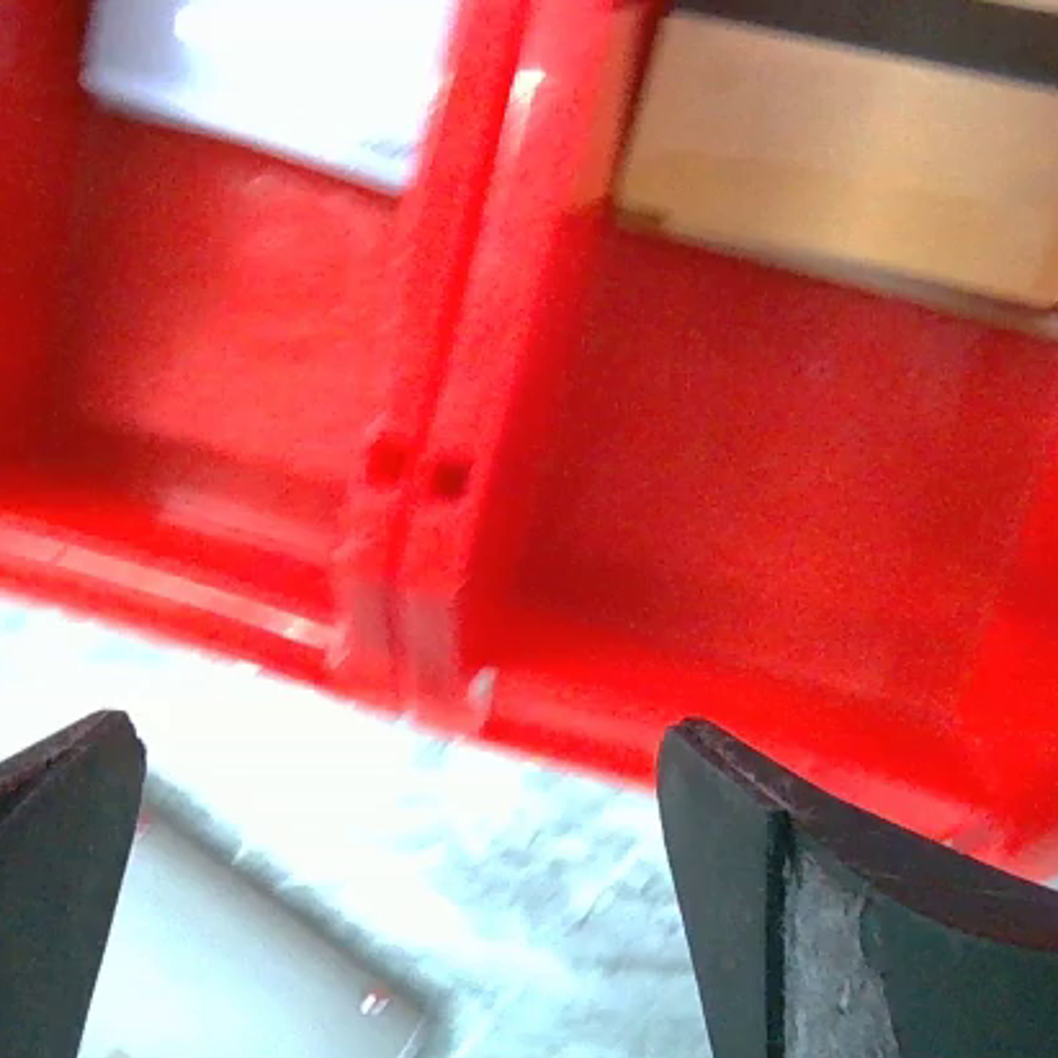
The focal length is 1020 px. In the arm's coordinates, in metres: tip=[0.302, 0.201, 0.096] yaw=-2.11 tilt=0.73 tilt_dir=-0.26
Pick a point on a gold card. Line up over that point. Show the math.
Gold card: at (881, 145)
Spot straight below the gripper: (465, 670)
Error right in the image ≈ 0.071 m
Error up in the image ≈ 0.096 m
Image right, in the arm's axes = (cos(yaw), sin(yaw)) = (cos(-2.11), sin(-2.11)) = (-0.513, -0.858)
Image up, in the arm's axes = (-sin(yaw), cos(yaw)) = (0.858, -0.513)
Move = error right * image right + error up * image up = 0.071 * (-0.513, -0.858) + 0.096 * (0.858, -0.513) = (0.046, -0.110) m
Target = tip + move = (0.302, 0.201) + (0.046, -0.110) = (0.348, 0.091) m
Length of the move = sqrt(0.046^2 + (-0.110)^2) = 0.119 m
Already lined up (within 0.02 m)? 0.119 >= 0.02, so no
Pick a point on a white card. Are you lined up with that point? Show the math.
White card: at (274, 63)
Spot straight below the gripper: (465, 670)
Error right in the image ≈ -0.047 m
Error up in the image ≈ 0.115 m
Image right, in the arm's axes = (cos(yaw), sin(yaw)) = (cos(-2.11), sin(-2.11)) = (-0.513, -0.858)
Image up, in the arm's axes = (-sin(yaw), cos(yaw)) = (0.858, -0.513)
Move = error right * image right + error up * image up = -0.047 * (-0.513, -0.858) + 0.115 * (0.858, -0.513) = (0.123, -0.019) m
Target = tip + move = (0.302, 0.201) + (0.123, -0.019) = (0.425, 0.182) m
Length of the move = sqrt(0.123^2 + (-0.019)^2) = 0.124 m
Lined up (within 0.02 m)? 0.124 >= 0.02, so no
